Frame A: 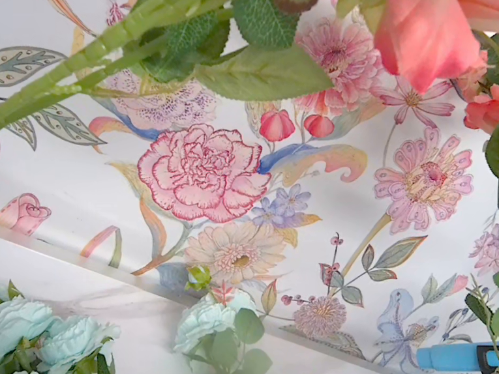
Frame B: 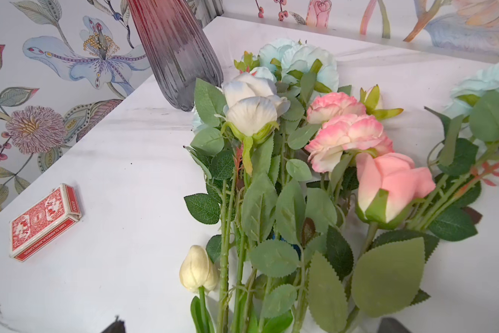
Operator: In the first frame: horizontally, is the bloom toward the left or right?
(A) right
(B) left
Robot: A
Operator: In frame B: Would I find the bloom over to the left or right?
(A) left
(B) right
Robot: A
